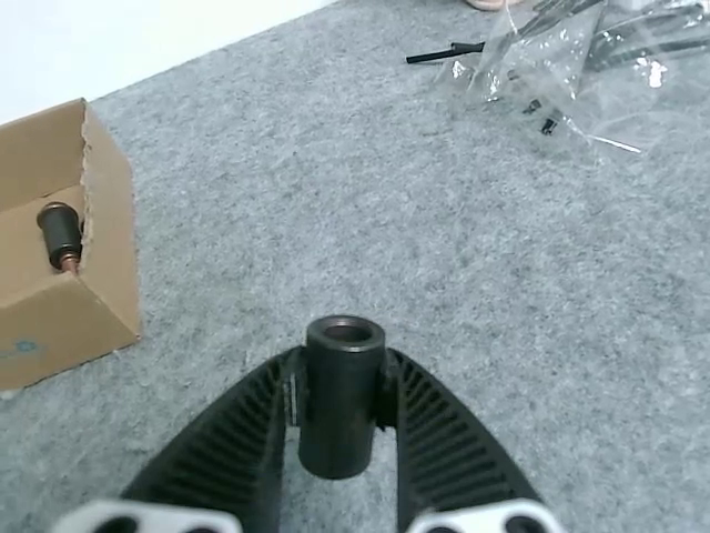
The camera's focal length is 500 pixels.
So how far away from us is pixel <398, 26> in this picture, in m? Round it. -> Maybe 0.39 meters.
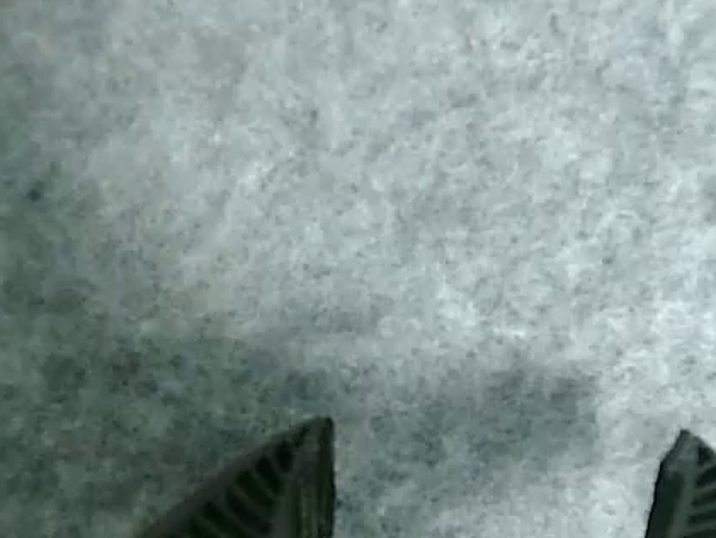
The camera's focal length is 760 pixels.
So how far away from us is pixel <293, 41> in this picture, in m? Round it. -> Maybe 0.15 meters.
